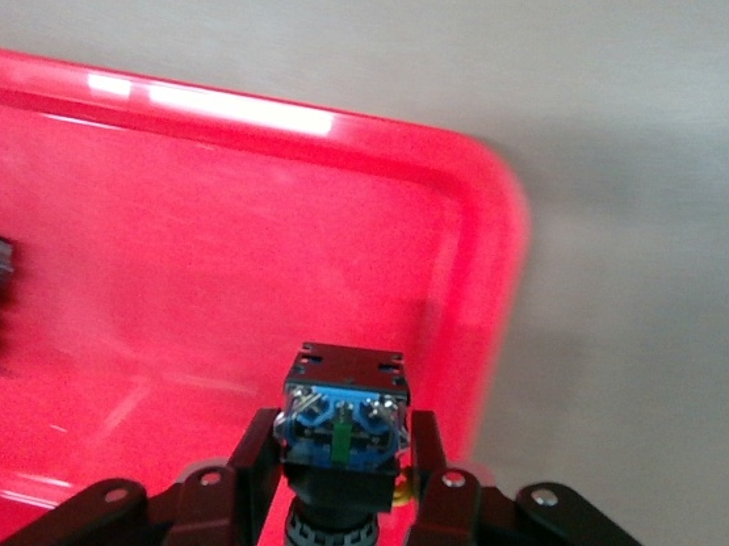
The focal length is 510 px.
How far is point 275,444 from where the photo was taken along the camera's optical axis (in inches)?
5.96

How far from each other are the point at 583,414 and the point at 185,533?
198 mm

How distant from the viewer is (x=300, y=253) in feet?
0.75

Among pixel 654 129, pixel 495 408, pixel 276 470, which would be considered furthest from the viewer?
pixel 495 408

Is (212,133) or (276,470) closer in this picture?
(276,470)

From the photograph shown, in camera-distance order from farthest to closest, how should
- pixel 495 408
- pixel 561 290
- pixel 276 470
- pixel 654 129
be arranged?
pixel 495 408 > pixel 561 290 > pixel 654 129 > pixel 276 470

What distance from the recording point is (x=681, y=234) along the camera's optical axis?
207 mm

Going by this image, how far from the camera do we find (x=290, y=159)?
21.6 centimetres

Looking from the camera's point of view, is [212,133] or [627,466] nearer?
[212,133]

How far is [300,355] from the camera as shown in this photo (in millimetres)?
153

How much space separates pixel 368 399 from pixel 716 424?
0.19 m

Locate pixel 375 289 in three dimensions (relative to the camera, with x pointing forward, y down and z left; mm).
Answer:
(229, 7, -5)

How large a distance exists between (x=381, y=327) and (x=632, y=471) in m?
0.14

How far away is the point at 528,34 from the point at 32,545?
212 millimetres

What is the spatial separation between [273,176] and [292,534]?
13.9 cm

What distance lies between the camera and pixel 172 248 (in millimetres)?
236

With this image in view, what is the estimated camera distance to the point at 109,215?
9.25 inches

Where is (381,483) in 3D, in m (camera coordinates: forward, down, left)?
(0.139, 0.057, -0.005)

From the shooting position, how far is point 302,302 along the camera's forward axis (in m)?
0.23

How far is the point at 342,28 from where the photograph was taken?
20.0 cm

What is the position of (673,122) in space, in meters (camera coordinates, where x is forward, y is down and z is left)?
(0.195, -0.059, -0.121)

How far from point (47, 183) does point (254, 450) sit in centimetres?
17.6
